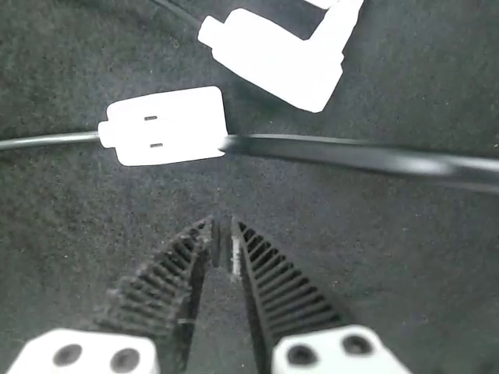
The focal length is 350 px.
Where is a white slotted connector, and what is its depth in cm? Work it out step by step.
Pixel: (177, 126)
Endpoints: (99, 136), (225, 120)
Size in the image = sqrt((225 - 99)^2 + (136 - 120)^2) = 127 px
Real size: about 5.7 cm
Depth = focal length * real size / size in the image = 350 * 5.7 / 127 = 15.7 cm
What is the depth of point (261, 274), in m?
0.103
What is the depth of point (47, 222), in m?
0.184
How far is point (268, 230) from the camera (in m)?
0.186
